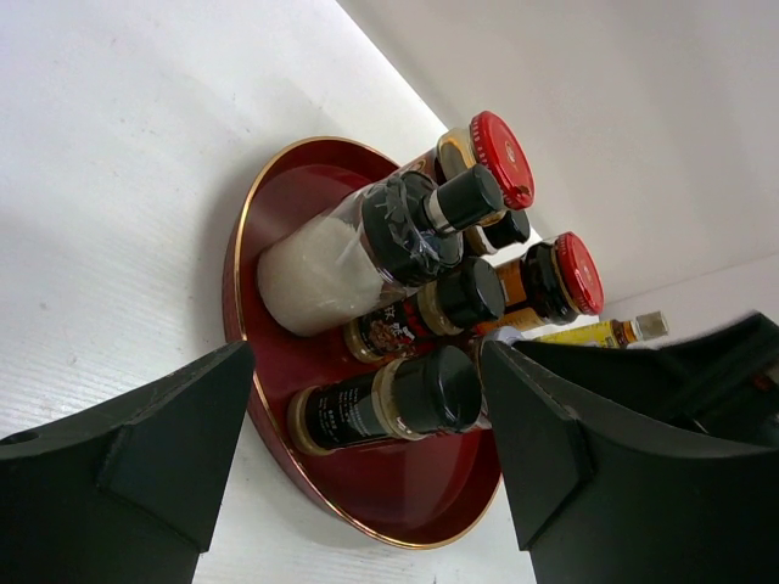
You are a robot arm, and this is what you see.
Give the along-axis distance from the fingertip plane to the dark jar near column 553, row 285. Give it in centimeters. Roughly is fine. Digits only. 14
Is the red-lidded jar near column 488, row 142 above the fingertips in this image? Yes.
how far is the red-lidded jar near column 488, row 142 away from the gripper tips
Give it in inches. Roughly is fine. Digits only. 7
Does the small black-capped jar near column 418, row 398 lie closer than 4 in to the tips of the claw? Yes.
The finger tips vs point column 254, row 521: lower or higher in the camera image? Higher.
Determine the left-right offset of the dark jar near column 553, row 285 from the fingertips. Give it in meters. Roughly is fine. right 0.13
